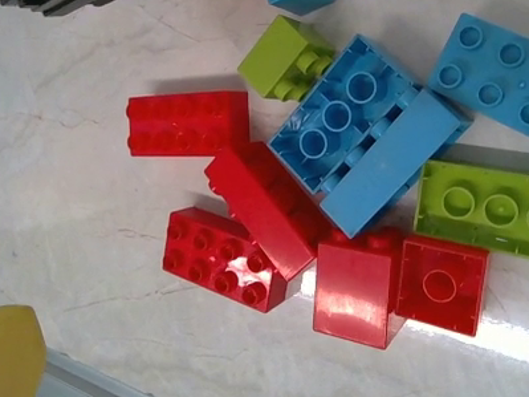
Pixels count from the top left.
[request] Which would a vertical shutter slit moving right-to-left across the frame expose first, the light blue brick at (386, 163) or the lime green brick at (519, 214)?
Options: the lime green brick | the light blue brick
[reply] the lime green brick
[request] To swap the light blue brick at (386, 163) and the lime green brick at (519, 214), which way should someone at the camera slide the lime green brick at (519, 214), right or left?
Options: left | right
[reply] left
